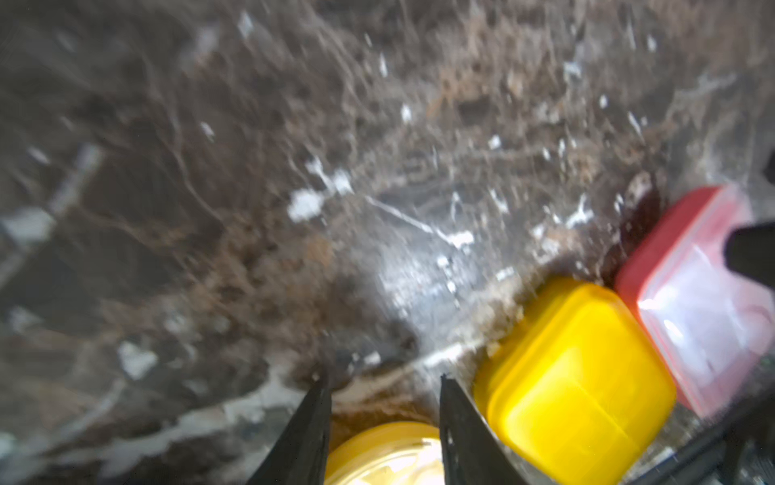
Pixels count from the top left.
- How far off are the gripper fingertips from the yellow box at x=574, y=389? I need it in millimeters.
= 75
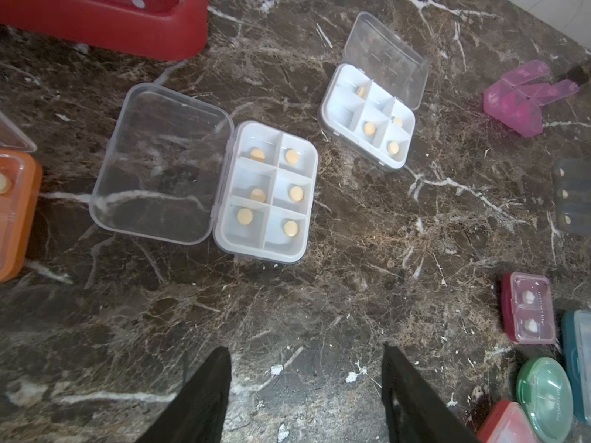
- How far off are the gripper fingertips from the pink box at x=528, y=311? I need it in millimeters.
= 295
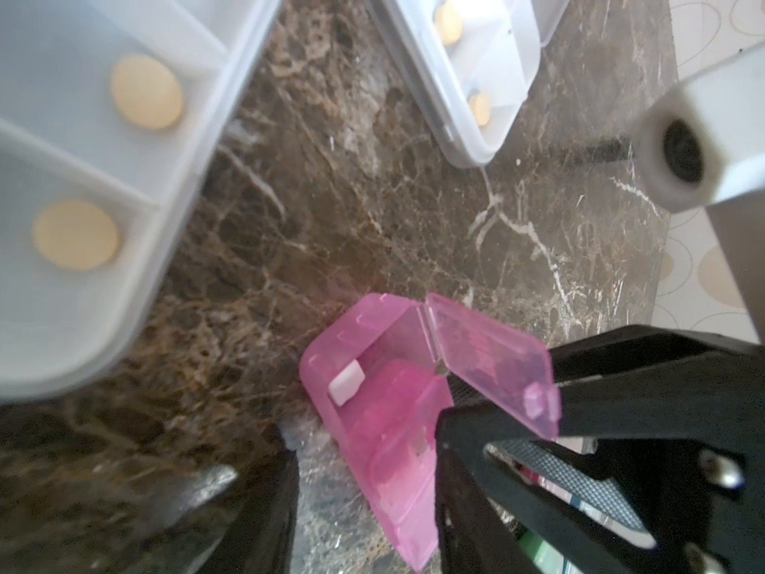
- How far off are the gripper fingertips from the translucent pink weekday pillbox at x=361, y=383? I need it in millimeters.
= 23
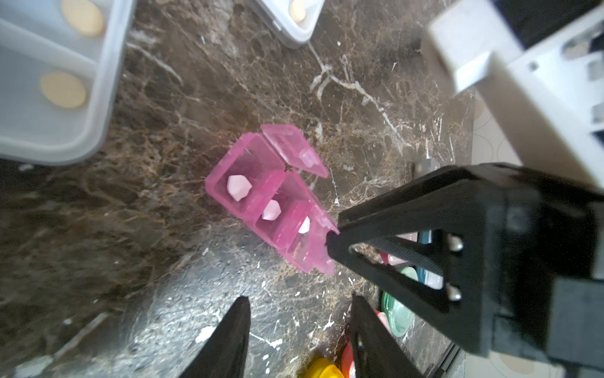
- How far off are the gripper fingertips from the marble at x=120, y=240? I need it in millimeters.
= 85
